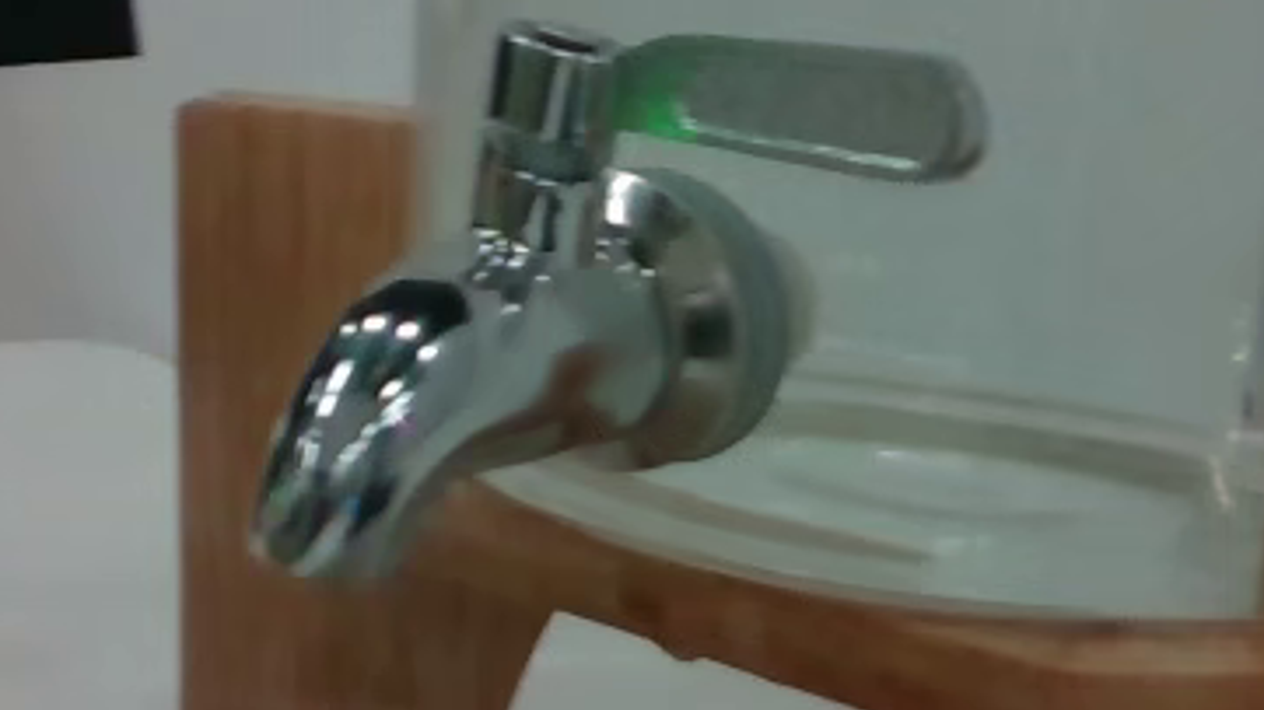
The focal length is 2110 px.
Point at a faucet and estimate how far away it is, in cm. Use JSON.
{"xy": [540, 309], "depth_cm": 21.3}
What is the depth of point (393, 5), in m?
0.620
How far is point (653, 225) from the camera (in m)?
0.227
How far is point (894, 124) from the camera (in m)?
0.181
